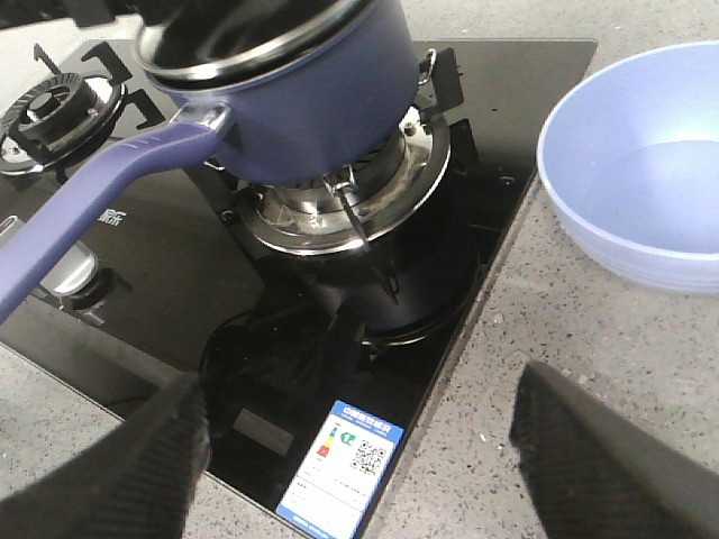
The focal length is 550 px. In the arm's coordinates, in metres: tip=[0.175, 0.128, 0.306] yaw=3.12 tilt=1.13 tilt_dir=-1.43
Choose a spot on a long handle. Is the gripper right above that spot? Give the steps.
Long handle: pixel (188, 140)
Going straight down, the gripper lands: below the image
Offset right in the image ~ -0.105 m
Offset up in the image ~ 0.188 m
Image right, in the arm's axes = (cos(yaw), sin(yaw)) = (cos(3.12), sin(3.12)) = (-1.000, 0.022)
Image up, in the arm's axes = (-sin(yaw), cos(yaw)) = (-0.022, -1.000)
Move = offset right * image right + offset up * image up = -0.105 * (-1.000, 0.022) + 0.188 * (-0.022, -1.000) = (0.101, -0.190) m
Goal = tip + move = (0.175, 0.128) + (0.101, -0.190) = (0.276, -0.062) m
Distance to move = sqrt(0.101**2 + (-0.190)**2) = 0.215 m
Lined up (within 0.02 m)? 0.215 >= 0.02, so no
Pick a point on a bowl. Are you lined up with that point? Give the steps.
Bowl: pixel (627, 152)
Going straight down, the gripper lands: below the image
Offset right in the image ~ 0.123 m
Offset up in the image ~ 0.220 m
Image right, in the arm's axes = (cos(yaw), sin(yaw)) = (cos(3.12), sin(3.12)) = (-1.000, 0.022)
Image up, in the arm's axes = (-sin(yaw), cos(yaw)) = (-0.022, -1.000)
Move = offset right * image right + offset up * image up = 0.123 * (-1.000, 0.022) + 0.220 * (-0.022, -1.000) = (-0.128, -0.217) m
Goal = tip + move = (0.175, 0.128) + (-0.128, -0.217) = (0.047, -0.089) m
Distance to move = sqrt((-0.128)**2 + (-0.217)**2) = 0.252 m
Lined up (within 0.02 m)? 0.252 >= 0.02, so no
